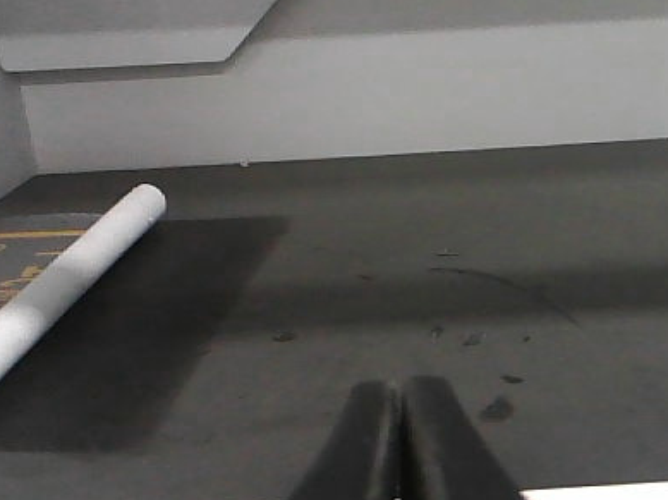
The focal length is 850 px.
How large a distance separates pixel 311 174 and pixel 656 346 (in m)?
0.545

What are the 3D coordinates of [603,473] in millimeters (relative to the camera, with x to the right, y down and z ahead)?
(130, 108, 401)

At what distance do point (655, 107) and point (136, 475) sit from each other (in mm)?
816

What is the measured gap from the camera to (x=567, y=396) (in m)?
0.468

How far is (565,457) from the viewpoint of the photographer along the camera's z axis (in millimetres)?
413

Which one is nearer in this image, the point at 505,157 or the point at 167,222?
the point at 167,222

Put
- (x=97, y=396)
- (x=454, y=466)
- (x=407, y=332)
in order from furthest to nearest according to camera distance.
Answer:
(x=407, y=332) → (x=97, y=396) → (x=454, y=466)

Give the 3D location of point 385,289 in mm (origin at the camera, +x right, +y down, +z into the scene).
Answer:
(39, 31, 637)

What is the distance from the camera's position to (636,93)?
3.309 feet

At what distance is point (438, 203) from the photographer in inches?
32.97

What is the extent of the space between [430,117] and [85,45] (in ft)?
1.357

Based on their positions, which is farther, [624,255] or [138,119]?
[138,119]

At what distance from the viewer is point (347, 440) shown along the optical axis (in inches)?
3.82

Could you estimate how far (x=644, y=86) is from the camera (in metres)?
1.004

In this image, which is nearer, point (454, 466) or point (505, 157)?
point (454, 466)

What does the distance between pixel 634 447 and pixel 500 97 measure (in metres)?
0.668

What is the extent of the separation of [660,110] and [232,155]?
1.757 feet

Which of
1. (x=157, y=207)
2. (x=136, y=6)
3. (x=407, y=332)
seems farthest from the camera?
(x=136, y=6)

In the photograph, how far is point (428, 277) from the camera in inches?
25.71

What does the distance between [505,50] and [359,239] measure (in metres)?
0.383

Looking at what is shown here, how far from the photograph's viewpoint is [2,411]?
1.663 ft

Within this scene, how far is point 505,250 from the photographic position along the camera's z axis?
0.698 m

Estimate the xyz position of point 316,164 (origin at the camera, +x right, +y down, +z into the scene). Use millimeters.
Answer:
(-21, -104, 1030)
